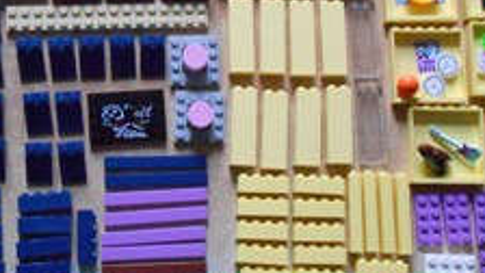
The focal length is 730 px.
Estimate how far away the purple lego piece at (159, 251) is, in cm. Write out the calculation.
Edges: (100, 254), (206, 250)
Physical size ≈ 6.5 cm
Apparent size = √((206 − 100)² + (254 − 250)²) = 106 px
Depth = focal length × physical size / apparent size = 730 × 6.5 / 106 = 44.8 cm
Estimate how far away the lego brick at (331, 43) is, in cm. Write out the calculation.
Edges: (332, 0), (336, 78)
Physical size ≈ 5.1 cm
Apparent size = √((336 − 332)² + (78 − 0)²) = 78 px
Depth = focal length × physical size / apparent size = 730 × 5.1 / 78 = 47.7 cm
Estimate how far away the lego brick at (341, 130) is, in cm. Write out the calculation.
Edges: (339, 85), (340, 166)
Physical size ≈ 5.2 cm
Apparent size = √((340 − 339)² + (166 − 85)²) = 81 px
Depth = focal length × physical size / apparent size = 730 × 5.2 / 81 = 46.9 cm
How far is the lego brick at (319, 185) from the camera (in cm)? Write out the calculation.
Edges: (292, 185), (346, 186)
Physical size ≈ 3.4 cm
Apparent size = √((346 − 292)² + (186 − 185)²) = 54 px
Depth = focal length × physical size / apparent size = 730 × 3.4 / 54 = 46.0 cm
